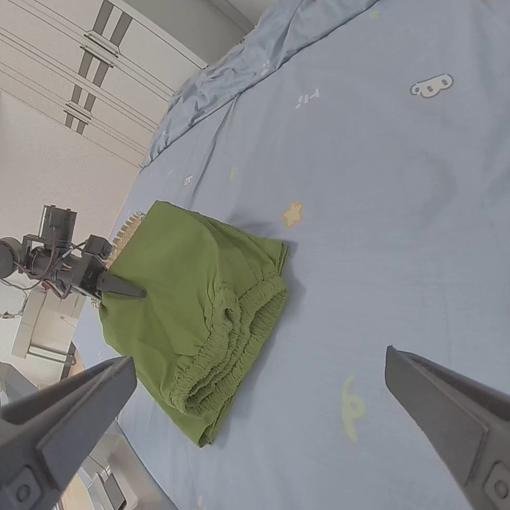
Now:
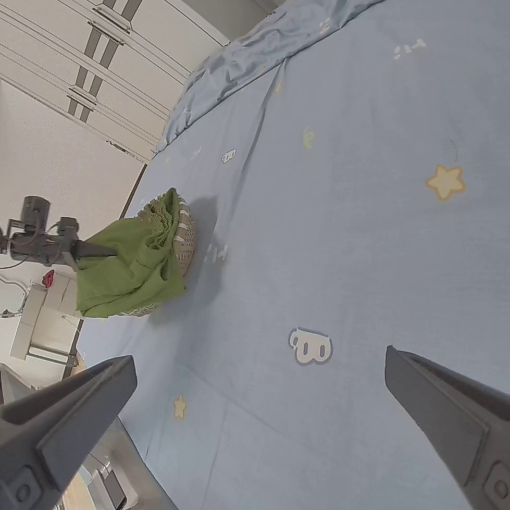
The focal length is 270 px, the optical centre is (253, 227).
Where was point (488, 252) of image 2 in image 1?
[302, 264]
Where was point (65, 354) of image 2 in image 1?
[64, 353]
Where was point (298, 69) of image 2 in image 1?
[242, 106]
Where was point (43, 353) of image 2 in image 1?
[43, 353]
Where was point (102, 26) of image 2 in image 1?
[93, 50]
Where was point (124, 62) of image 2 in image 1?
[115, 82]
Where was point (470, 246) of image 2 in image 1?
[293, 260]
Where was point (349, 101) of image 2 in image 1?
[261, 143]
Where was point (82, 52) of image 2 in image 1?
[76, 72]
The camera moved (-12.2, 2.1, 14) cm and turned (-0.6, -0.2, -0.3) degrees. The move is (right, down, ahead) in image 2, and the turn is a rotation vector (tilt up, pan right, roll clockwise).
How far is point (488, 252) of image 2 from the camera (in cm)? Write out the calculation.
Match in image 1: (302, 264)
Lens distortion: too large to triangulate
Depth by eye ≈ 16.3 cm
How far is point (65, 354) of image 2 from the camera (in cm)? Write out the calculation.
Match in image 1: (64, 353)
Lens distortion: too large to triangulate
Depth by eye ≈ 271.2 cm
